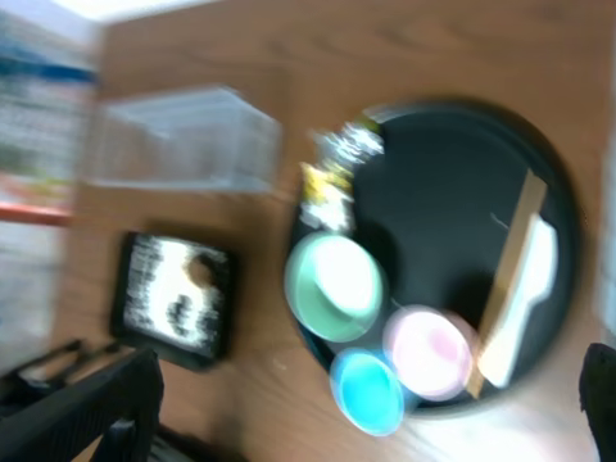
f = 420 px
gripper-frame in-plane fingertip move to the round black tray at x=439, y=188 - 7.8 centimetres right, 8.8 centimetres down
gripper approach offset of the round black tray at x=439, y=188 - 39.6 centimetres
